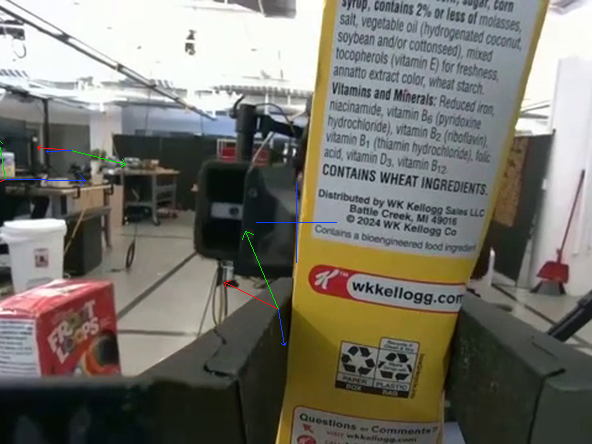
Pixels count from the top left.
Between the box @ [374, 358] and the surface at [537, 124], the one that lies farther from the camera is the surface at [537, 124].
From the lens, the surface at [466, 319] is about 0.3 ft away.
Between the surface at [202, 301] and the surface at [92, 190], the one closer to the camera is the surface at [202, 301].
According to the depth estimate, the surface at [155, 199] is 19.7 ft from the camera.
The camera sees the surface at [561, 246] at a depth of 13.2 ft.
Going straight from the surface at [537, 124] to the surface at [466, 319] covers 17.8 ft.
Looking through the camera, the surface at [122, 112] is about 18.4 ft away.
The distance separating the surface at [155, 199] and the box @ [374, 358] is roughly 20.6 ft.
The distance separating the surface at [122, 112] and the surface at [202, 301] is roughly 10.8 ft.
